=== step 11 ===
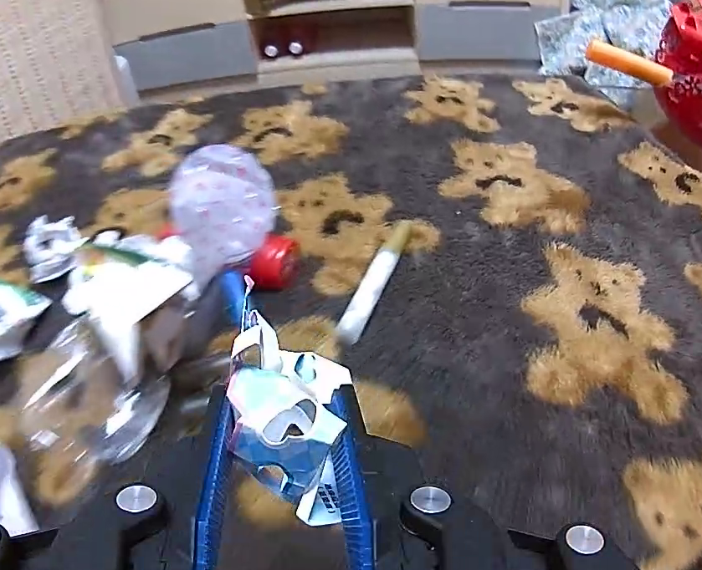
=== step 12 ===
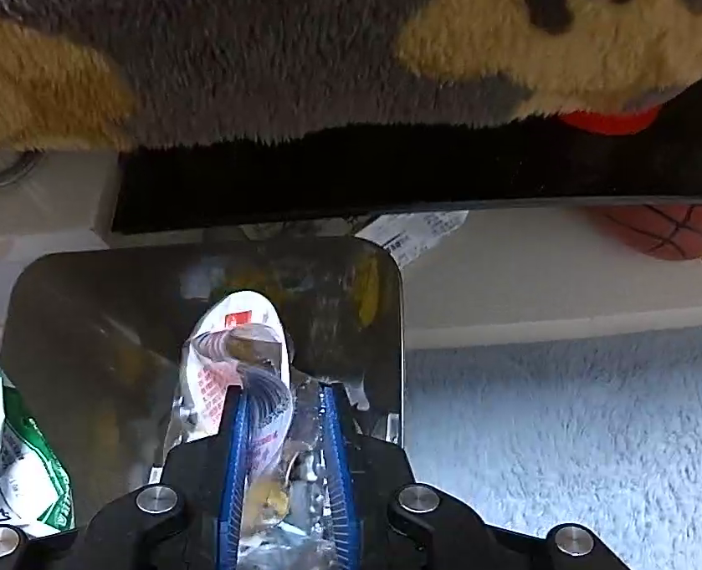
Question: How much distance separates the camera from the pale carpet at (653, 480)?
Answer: ~14.9 inches

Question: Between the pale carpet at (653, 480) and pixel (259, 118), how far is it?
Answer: ~17.4 inches

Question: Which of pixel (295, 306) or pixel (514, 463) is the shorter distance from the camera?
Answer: Pixel (295, 306)

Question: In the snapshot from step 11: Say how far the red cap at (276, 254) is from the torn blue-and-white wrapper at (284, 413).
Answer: ~7.9 inches

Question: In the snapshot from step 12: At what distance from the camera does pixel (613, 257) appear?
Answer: ~15.0 inches

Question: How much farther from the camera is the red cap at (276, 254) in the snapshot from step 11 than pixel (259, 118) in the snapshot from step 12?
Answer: 6.4 inches

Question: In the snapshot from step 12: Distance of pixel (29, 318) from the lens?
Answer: ~8.6 inches

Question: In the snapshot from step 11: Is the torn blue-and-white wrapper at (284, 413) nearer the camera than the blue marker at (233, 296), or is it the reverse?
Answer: The torn blue-and-white wrapper

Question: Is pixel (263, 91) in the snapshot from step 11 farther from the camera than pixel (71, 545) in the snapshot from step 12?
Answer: Yes

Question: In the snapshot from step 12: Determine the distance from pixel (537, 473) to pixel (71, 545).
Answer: ~15.8 inches

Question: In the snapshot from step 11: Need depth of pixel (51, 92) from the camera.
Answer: ~34.7 inches

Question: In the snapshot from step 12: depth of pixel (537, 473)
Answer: ~15.5 inches

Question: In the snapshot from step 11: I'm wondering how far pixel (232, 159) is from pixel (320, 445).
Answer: ~8.4 inches

